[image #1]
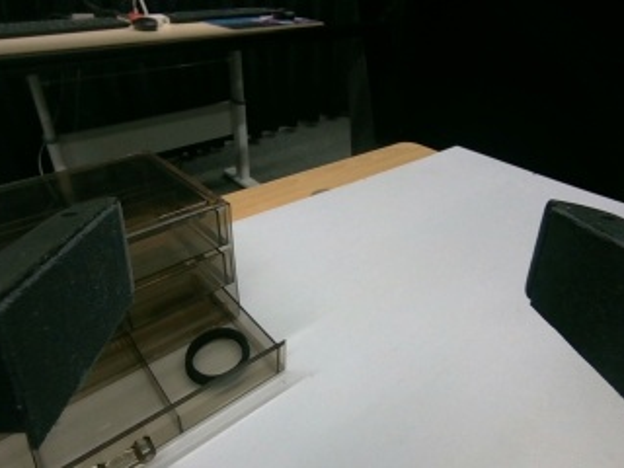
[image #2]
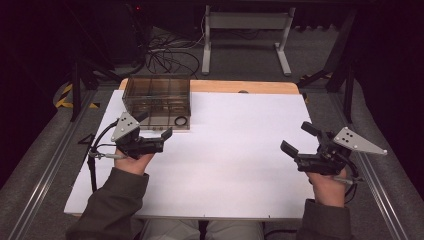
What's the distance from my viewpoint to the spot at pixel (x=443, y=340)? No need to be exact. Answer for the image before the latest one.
From where the picture was taken, the spot at pixel (x=443, y=340) is about 13 inches away.

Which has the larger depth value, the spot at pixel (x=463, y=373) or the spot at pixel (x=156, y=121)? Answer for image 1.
Of the two, the spot at pixel (x=463, y=373) and the spot at pixel (x=156, y=121), the farther is the spot at pixel (x=156, y=121).

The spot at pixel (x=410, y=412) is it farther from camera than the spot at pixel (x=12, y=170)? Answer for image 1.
no

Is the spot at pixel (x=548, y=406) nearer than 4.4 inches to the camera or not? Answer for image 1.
no

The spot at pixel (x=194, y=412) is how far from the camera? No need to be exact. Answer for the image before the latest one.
The range from the camera to the spot at pixel (x=194, y=412) is 10 inches.

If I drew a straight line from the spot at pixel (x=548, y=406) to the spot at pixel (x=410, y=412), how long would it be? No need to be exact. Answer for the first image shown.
The spot at pixel (x=410, y=412) lies at a distance from the spot at pixel (x=548, y=406) of about 4 inches.

